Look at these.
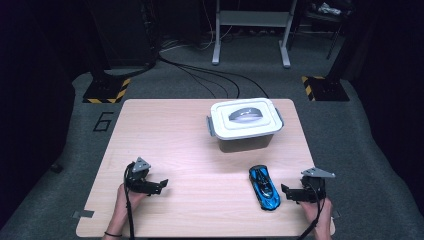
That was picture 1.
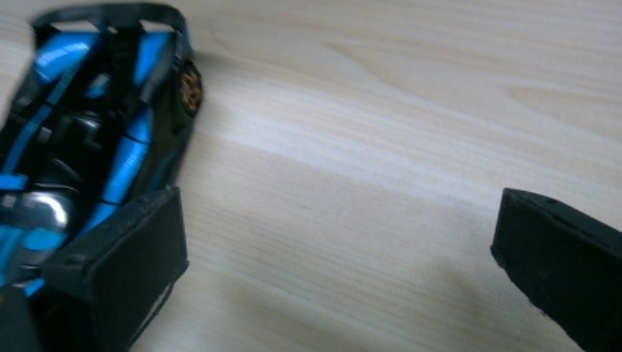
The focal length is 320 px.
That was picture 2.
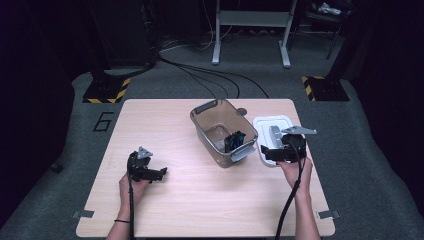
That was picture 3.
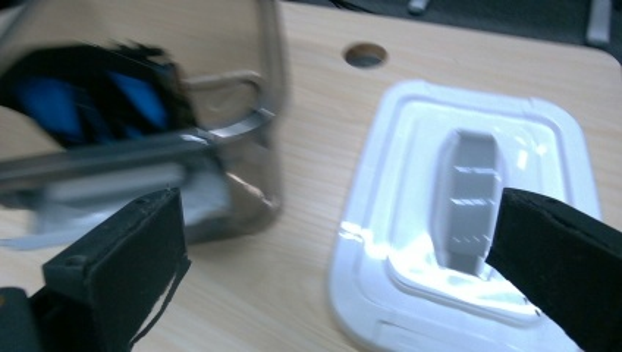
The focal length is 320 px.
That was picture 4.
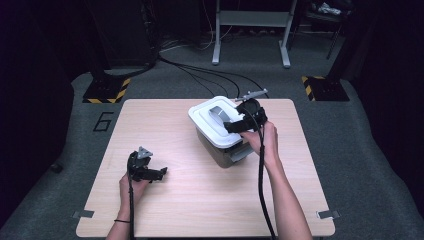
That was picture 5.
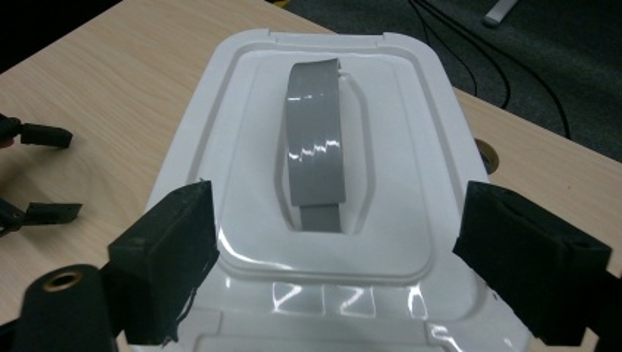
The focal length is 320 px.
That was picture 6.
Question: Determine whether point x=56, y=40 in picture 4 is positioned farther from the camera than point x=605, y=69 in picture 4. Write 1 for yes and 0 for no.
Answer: 0

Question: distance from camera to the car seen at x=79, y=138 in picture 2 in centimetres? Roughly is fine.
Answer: 10

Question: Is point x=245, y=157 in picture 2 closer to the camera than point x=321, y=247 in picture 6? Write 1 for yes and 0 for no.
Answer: 1

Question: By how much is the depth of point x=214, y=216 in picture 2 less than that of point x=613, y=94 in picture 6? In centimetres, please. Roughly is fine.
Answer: 112

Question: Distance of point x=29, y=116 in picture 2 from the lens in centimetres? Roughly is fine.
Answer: 11

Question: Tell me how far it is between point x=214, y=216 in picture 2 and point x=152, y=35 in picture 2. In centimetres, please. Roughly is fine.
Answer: 8

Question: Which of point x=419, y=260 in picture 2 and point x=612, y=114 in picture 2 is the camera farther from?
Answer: point x=612, y=114 in picture 2

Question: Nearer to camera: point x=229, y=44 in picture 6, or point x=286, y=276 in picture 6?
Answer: point x=286, y=276 in picture 6

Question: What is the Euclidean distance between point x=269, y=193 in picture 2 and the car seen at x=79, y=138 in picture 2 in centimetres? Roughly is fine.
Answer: 7

